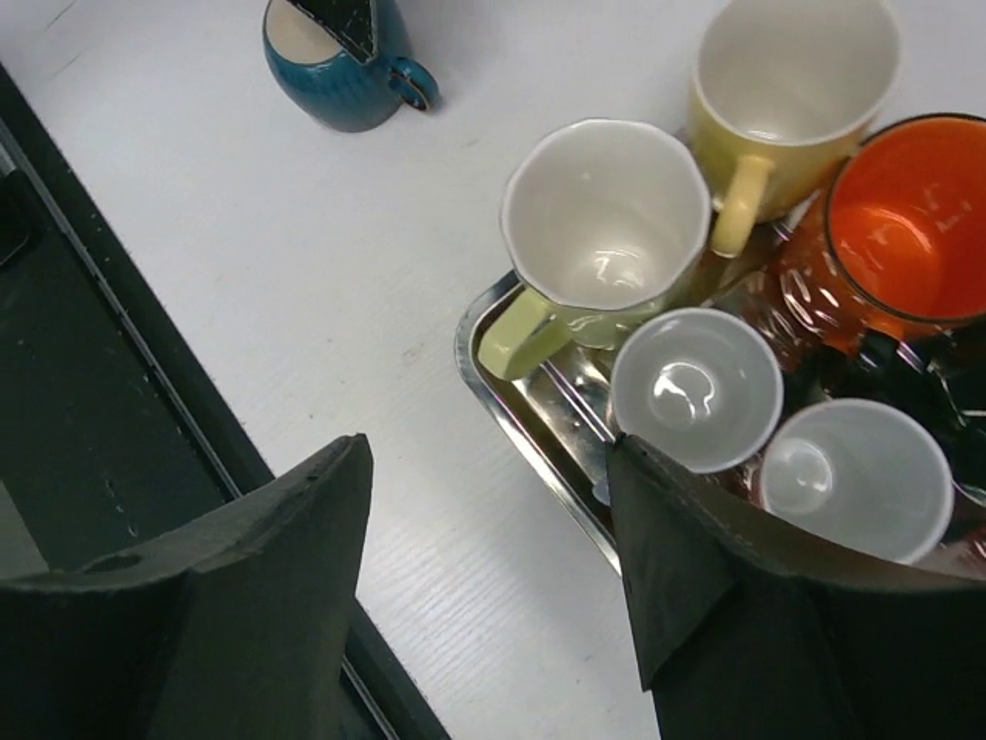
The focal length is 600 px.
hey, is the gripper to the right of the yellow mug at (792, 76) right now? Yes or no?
No
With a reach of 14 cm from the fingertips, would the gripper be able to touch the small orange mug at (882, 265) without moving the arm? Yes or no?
No
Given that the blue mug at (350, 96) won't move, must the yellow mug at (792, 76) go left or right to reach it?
Left
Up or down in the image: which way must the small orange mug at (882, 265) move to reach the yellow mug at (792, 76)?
Up
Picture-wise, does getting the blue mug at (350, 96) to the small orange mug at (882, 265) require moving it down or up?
Down
